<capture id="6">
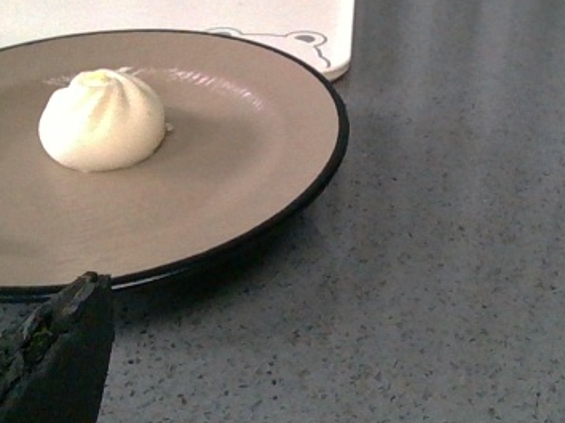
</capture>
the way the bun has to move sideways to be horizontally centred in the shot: right.
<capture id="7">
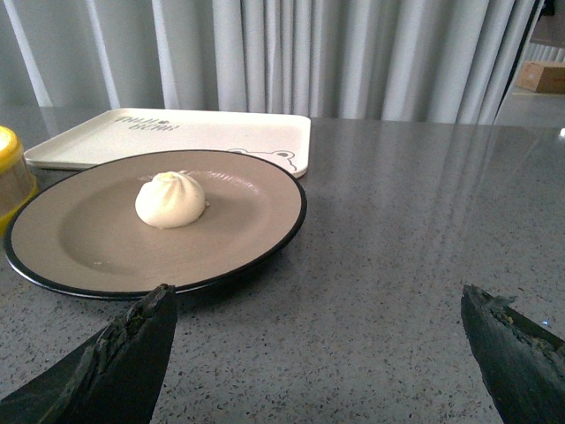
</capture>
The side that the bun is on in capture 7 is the left.
